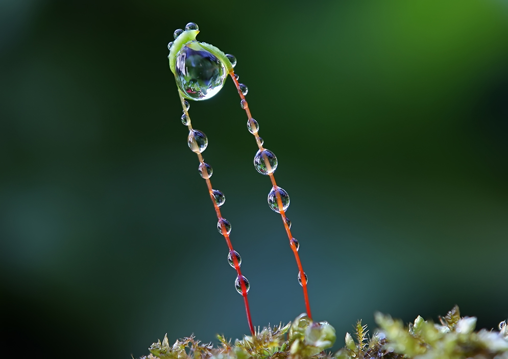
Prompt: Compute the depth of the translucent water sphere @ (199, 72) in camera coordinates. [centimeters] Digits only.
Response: 3.2

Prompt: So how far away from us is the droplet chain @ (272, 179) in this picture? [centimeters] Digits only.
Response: 3.5

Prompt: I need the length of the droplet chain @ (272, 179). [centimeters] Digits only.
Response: 1.6

